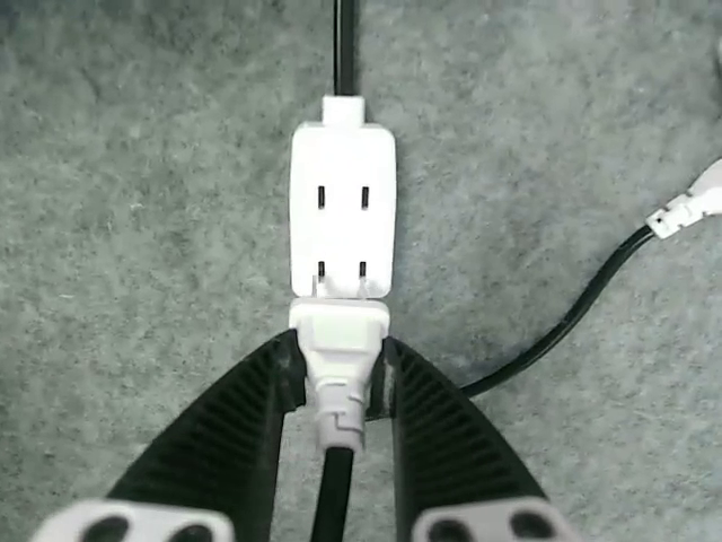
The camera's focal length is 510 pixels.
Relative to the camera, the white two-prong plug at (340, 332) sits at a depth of 0.13 m.
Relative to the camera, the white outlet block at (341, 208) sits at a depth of 0.14 m.
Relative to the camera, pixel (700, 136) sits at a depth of 0.16 m.
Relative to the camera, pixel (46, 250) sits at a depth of 0.16 m.
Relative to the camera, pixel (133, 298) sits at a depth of 0.17 m.
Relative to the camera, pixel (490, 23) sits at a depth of 0.14 m.
